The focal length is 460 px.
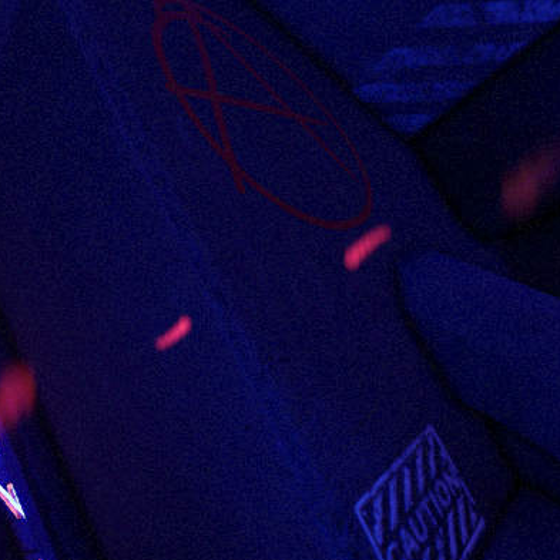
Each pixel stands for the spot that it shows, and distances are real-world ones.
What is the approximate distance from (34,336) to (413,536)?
9.59ft

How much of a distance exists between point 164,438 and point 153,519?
0.70 m

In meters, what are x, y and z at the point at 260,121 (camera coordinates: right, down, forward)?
(-0.14, -1.01, 2.97)

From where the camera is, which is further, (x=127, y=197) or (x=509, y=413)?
(x=509, y=413)

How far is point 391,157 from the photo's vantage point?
4.15m

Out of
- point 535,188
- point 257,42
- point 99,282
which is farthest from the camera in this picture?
point 535,188

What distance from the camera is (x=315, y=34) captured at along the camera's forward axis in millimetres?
3919

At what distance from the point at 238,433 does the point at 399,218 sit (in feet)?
7.46

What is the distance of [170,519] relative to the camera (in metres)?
2.67

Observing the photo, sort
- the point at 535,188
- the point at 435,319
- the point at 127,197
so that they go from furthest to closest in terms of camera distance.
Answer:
the point at 535,188
the point at 435,319
the point at 127,197

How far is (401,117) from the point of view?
4392mm

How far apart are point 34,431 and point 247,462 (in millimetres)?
2370

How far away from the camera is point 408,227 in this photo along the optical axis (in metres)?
3.70

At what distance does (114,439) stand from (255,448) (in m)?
1.33

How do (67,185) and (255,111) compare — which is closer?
(67,185)

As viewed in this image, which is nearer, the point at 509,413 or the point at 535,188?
the point at 509,413

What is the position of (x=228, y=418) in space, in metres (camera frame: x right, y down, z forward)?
(-0.25, 0.66, 2.13)

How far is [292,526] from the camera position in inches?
78.8

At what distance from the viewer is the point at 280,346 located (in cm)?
215

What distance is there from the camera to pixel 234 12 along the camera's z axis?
11.3 ft

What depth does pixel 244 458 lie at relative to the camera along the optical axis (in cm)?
212

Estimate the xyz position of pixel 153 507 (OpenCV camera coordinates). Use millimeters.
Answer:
(-800, 1434, 2770)

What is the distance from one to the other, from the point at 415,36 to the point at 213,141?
7.60 ft
